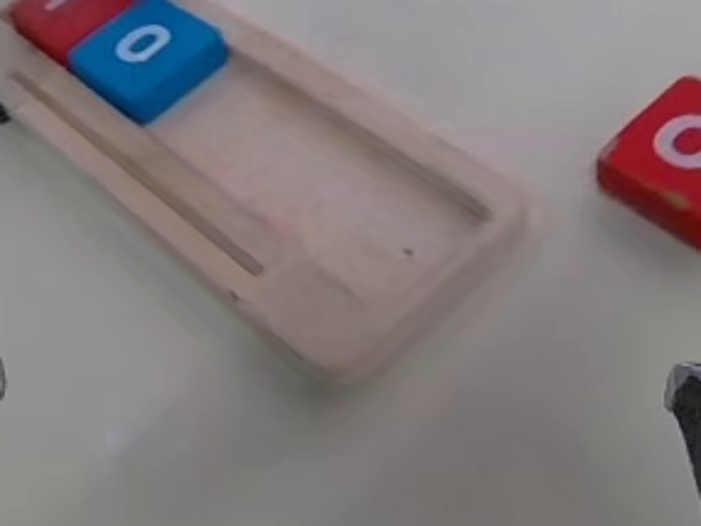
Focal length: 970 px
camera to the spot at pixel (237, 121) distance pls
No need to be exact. 24 centimeters
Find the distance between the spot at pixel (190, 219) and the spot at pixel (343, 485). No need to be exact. 8 centimeters
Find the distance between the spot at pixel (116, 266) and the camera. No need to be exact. 21 centimeters
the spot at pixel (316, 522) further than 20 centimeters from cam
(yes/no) no
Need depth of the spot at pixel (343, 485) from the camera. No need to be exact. 17 centimeters
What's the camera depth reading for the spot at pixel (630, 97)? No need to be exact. 22 centimeters
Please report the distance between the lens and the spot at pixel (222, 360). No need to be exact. 19 centimeters
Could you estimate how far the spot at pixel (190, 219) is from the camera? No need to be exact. 22 centimeters
